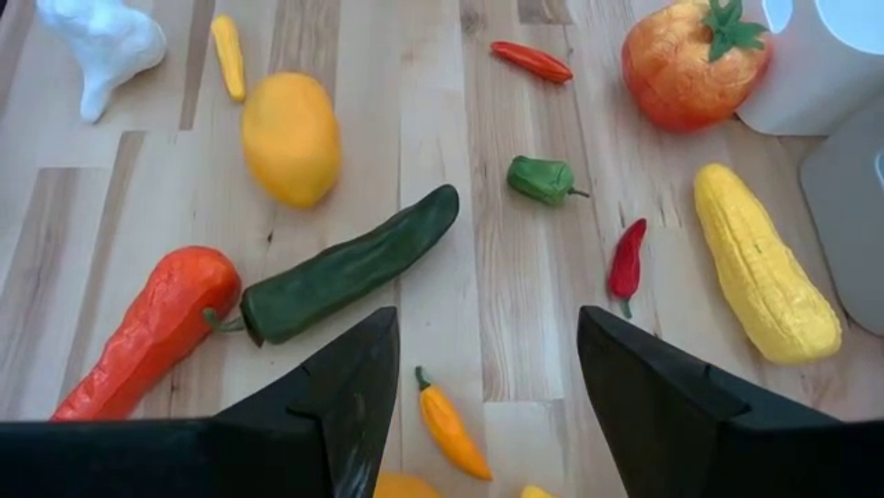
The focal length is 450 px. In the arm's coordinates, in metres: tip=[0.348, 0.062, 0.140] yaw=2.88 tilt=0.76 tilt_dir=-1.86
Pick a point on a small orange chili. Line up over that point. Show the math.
Small orange chili: at (449, 422)
Where the gripper would land: (462, 390)
Error right in the picture ~ -0.007 m
Error up in the picture ~ -0.016 m
Picture right, in the arm's axes = (cos(yaw), sin(yaw)) = (cos(2.88), sin(2.88)) = (-0.966, 0.259)
Picture up, in the arm's axes = (-sin(yaw), cos(yaw)) = (-0.259, -0.966)
Move = error right * picture right + error up * picture up = -0.007 * (-0.966, 0.259) + (-0.016) * (-0.259, -0.966) = (0.011, 0.014) m
Target = tip + move = (0.348, 0.062) + (0.011, 0.014) = (0.359, 0.076) m
Length of the move = sqrt(0.011**2 + 0.014**2) = 0.018 m
Lined up already (within 0.02 m)? 0.018 < 0.02, so yes
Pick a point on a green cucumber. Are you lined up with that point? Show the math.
Green cucumber: at (347, 270)
Where the gripper would land: (462, 390)
Error right in the picture ~ -0.059 m
Error up in the picture ~ 0.055 m
Picture right, in the arm's axes = (cos(yaw), sin(yaw)) = (cos(2.88), sin(2.88)) = (-0.966, 0.259)
Picture up, in the arm's axes = (-sin(yaw), cos(yaw)) = (-0.259, -0.966)
Move = error right * picture right + error up * picture up = -0.059 * (-0.966, 0.259) + 0.055 * (-0.259, -0.966) = (0.043, -0.068) m
Target = tip + move = (0.348, 0.062) + (0.043, -0.068) = (0.391, -0.006) m
Length of the move = sqrt(0.043**2 + (-0.068)**2) = 0.080 m
Lined up (within 0.02 m)? 0.080 >= 0.02, so no
